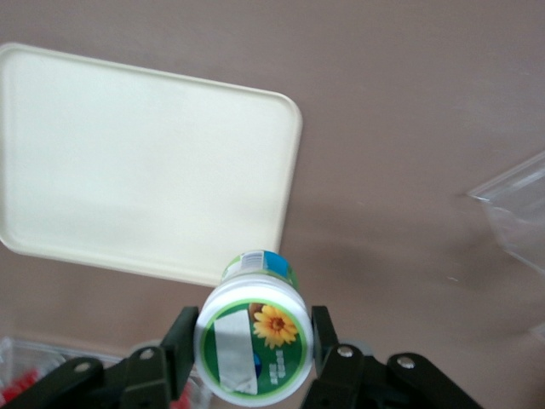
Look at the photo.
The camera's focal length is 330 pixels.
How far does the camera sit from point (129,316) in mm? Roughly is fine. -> 484
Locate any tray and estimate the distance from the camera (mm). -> (145,163), 429 mm
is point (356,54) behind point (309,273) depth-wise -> Nope
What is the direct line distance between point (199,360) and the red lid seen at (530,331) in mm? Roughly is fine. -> Not visible
